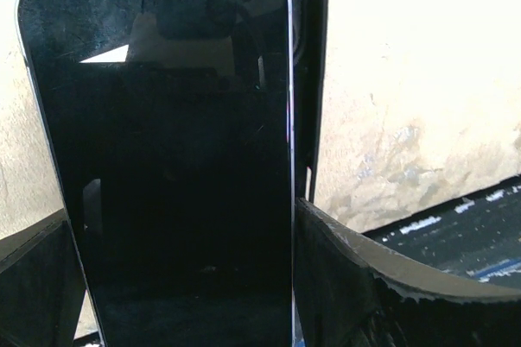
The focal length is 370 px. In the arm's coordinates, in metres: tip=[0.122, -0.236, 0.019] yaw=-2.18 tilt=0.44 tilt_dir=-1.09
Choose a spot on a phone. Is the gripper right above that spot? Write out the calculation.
Phone: pixel (156, 38)
Where the gripper would land: (192, 206)
Offset right in the image ≈ -0.013 m
Offset up in the image ≈ 0.069 m
Image right, in the arm's axes = (cos(yaw), sin(yaw)) = (cos(-2.18), sin(-2.18)) = (-0.572, -0.820)
Image up, in the arm's axes = (-sin(yaw), cos(yaw)) = (0.820, -0.572)
Move = offset right × image right + offset up × image up = -0.013 × (-0.572, -0.820) + 0.069 × (0.820, -0.572) = (0.064, -0.029) m
Target = tip + move = (0.122, -0.236) + (0.064, -0.029) = (0.186, -0.265) m
Distance to move = √(0.064² + (-0.029)²) = 0.070 m
Lined up (within 0.02 m)? 0.070 ≥ 0.02, so no
